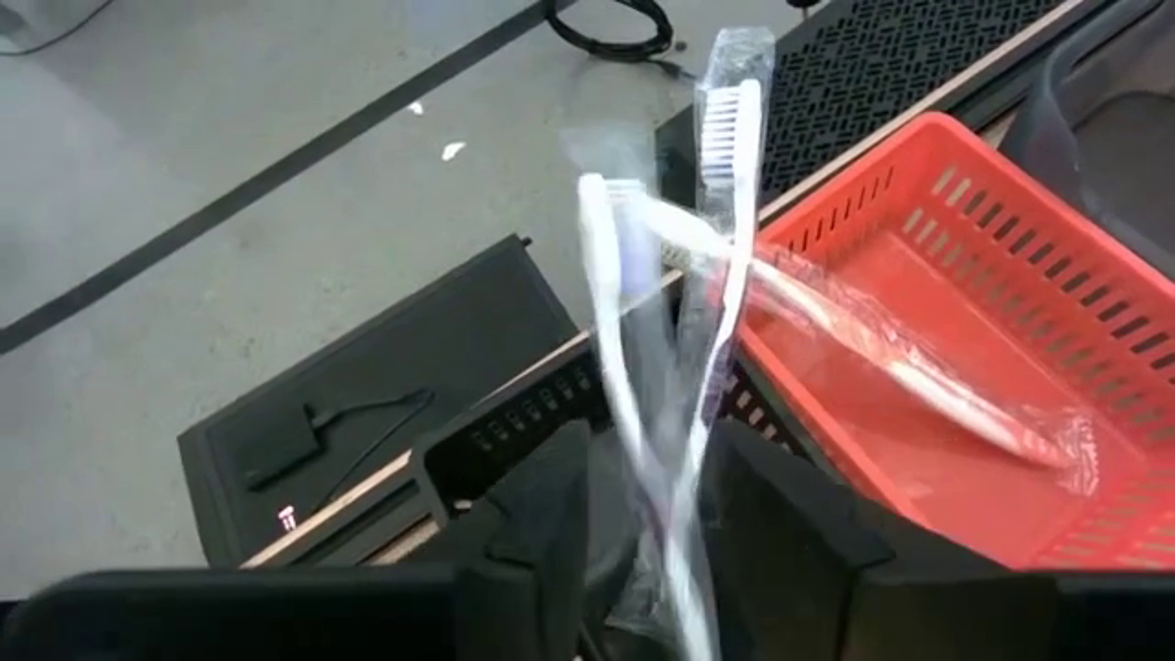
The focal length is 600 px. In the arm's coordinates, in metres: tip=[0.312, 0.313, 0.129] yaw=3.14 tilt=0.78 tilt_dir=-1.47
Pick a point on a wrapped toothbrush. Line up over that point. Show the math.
Wrapped toothbrush: pixel (643, 404)
Where the gripper would land: (652, 502)
Gap right in the picture ≈ -0.001 m
Gap up in the picture ≈ 0.028 m
Picture right, in the arm's axes = (cos(yaw), sin(yaw)) = (cos(3.14), sin(3.14)) = (-1.000, 0.002)
Picture up, in the arm's axes = (-sin(yaw), cos(yaw)) = (-0.002, -1.000)
Move = gap right × picture right + gap up × picture up = -0.001 × (-1.000, 0.002) + 0.028 × (-0.002, -1.000) = (0.001, -0.028) m
Target = tip + move = (0.312, 0.313) + (0.001, -0.028) = (0.313, 0.285) m
Distance to move = √(0.001² + (-0.028)²) = 0.028 m
Lined up before moving (within 0.02 m)? 0.028 ≥ 0.02, so no
